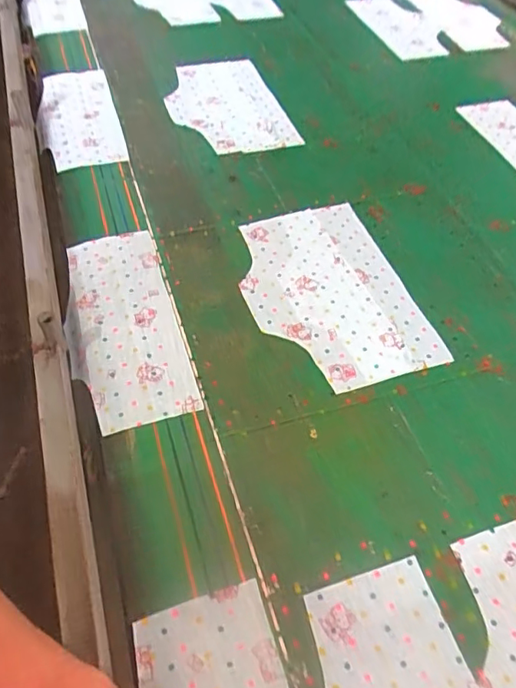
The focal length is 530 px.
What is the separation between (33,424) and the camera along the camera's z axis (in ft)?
5.343

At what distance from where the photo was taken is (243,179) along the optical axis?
36.16 inches

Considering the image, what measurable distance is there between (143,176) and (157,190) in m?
0.064

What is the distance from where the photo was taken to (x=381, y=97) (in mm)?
1068

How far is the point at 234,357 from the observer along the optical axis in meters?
0.673

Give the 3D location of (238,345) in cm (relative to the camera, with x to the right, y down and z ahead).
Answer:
(-2.5, 0.2, 68.5)

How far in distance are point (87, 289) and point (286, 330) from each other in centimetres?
28.7

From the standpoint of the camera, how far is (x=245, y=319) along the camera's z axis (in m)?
0.716

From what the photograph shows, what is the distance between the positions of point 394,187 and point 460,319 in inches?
12.07

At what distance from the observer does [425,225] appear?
867mm

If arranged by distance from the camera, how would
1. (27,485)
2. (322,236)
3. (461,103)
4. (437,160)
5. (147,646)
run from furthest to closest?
(27,485) > (461,103) > (437,160) > (322,236) > (147,646)

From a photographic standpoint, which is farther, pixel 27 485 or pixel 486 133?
pixel 27 485

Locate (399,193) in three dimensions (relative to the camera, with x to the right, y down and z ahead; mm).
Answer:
(245, -260, 920)

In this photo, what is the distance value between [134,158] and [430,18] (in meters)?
1.043

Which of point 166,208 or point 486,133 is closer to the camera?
point 166,208

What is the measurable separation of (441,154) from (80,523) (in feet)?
2.877

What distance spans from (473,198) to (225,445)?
633 millimetres

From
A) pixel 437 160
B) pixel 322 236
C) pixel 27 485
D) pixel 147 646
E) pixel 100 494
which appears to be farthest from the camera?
pixel 27 485

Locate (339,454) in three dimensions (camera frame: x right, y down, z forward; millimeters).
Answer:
(91, 123, 594)

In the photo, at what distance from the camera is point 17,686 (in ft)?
1.083

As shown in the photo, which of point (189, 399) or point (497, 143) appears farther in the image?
point (497, 143)

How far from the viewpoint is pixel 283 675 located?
1.506ft

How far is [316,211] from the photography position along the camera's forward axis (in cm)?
87.1
